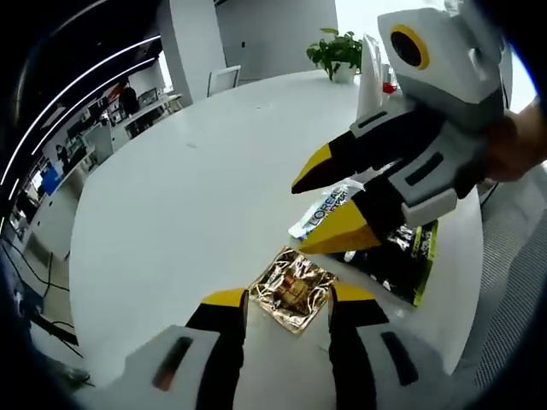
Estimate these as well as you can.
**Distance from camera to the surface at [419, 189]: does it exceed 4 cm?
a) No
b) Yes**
b) Yes

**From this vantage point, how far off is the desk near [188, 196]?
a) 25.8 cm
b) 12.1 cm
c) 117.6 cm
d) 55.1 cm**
a) 25.8 cm

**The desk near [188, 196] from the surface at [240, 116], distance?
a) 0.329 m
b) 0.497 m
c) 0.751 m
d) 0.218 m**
a) 0.329 m

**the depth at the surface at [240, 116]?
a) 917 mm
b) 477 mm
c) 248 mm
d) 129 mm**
b) 477 mm

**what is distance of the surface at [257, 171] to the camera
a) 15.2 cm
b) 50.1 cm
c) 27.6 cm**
c) 27.6 cm

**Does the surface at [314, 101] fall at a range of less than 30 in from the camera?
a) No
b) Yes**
b) Yes

